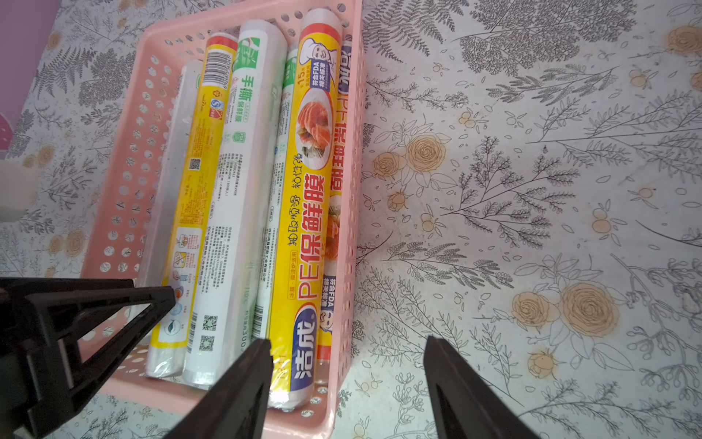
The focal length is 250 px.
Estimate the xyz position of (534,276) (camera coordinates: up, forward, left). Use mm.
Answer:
(-48, 213, -163)

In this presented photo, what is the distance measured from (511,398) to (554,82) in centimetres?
27.3

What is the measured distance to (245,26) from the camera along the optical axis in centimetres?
23.8

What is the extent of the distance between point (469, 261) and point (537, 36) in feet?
0.761

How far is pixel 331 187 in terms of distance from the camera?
0.714 ft

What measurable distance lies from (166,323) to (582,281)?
34.9 cm

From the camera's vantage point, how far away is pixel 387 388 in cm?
22.0

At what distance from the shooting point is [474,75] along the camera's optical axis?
26.1cm

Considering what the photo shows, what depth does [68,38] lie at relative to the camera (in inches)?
17.86

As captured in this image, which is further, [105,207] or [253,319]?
[105,207]

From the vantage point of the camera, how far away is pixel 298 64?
222 mm

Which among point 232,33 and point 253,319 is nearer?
point 253,319

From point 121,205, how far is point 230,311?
19.2 cm

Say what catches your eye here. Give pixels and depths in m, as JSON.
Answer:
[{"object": "pink basket", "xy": [121, 158], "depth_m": 0.271}]

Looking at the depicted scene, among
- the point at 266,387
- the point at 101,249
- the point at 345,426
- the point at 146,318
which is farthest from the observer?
the point at 101,249

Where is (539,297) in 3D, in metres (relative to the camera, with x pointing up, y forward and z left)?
(-0.064, 0.209, -0.164)

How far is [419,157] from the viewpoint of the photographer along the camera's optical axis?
0.842 ft

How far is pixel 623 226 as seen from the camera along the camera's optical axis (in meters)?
0.206
